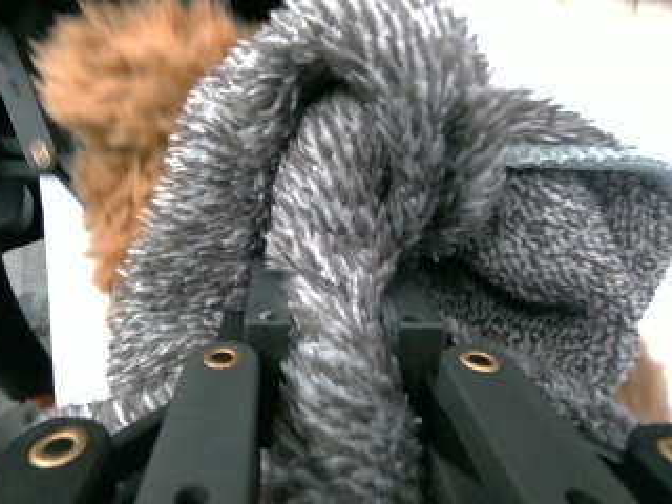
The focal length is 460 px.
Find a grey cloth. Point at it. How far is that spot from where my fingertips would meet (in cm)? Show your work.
Where the fingertips would meet: pixel (314, 278), depth ≈ 11.2 cm
Grey cloth: pixel (362, 162), depth ≈ 8.1 cm
Ahead = object depth - fingertip depth = 8.1 - 11.2 = -3.1 cm
Right of the fingertips ≈ 0.6 cm
Down from the fingertips ≈ -2.2 cm
Total distance = √(ahead² + right² + down²) = √((-3.1)² + 0.6² + (-2.2)²) = 3.8 cm
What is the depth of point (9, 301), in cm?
48.6
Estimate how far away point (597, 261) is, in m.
0.084
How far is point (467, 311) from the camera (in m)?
0.092
